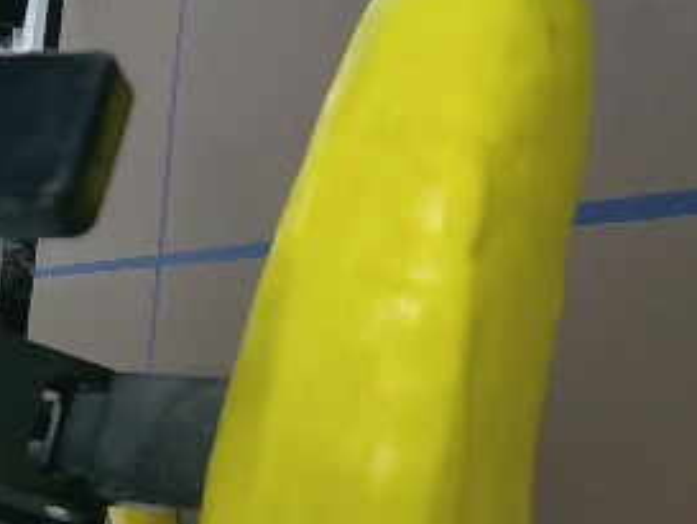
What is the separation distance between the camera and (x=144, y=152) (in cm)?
105.3

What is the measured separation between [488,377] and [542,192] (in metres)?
0.024

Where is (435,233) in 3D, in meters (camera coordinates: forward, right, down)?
(0.134, 0.010, -0.003)

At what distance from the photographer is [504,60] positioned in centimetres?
14.3

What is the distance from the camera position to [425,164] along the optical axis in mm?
138

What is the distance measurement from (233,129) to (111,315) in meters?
0.284

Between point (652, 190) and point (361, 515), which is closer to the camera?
point (361, 515)

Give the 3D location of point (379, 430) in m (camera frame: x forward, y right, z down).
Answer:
(0.130, 0.003, 0.018)

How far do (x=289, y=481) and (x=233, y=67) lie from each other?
77.9cm

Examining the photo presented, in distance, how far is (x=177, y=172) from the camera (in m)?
0.970

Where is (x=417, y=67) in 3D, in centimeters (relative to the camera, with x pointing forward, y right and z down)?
(14.5, 0.8, -2.4)

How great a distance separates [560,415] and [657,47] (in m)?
0.164

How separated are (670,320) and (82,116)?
374 millimetres

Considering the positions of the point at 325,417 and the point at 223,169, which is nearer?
the point at 325,417

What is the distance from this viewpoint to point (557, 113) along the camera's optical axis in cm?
14.6

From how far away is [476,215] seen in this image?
135 mm

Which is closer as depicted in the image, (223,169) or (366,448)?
(366,448)

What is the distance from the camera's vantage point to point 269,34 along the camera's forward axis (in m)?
0.840

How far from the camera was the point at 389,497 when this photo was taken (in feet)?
0.420

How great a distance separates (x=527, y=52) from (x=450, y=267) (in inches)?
1.19

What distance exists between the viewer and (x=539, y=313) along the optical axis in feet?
0.470

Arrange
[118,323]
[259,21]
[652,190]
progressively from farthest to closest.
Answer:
[118,323], [259,21], [652,190]

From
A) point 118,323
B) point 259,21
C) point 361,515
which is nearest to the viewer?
point 361,515
